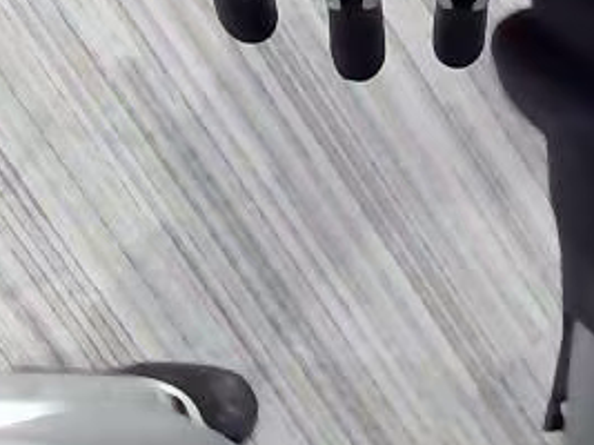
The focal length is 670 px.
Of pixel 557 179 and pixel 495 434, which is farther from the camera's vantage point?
pixel 495 434

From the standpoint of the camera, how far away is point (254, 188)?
0.620 m

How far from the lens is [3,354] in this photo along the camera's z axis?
23.07 inches

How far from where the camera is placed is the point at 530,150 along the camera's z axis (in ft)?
2.197

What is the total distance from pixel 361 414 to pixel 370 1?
0.524 metres

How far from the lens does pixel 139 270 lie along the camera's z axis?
1.973 ft

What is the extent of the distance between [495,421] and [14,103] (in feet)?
1.679

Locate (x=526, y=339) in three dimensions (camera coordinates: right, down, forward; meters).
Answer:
(0.231, 0.121, 0.663)

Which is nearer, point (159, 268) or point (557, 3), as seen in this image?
point (557, 3)

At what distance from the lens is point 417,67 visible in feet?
2.131

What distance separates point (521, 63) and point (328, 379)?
0.582 metres

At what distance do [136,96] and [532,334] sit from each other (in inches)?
17.29

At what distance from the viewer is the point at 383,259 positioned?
640 mm

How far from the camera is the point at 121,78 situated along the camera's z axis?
1.967ft

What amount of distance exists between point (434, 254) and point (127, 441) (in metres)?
0.467

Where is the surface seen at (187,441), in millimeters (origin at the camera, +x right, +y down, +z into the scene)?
(-34, 72, 245)

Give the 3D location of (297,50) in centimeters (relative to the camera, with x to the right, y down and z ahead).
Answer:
(0.0, -16.1, 62.8)

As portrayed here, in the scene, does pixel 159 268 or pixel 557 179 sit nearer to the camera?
pixel 557 179

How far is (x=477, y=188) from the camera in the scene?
65.8cm

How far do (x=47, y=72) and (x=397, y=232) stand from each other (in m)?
0.328

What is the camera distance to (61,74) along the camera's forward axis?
0.592 meters
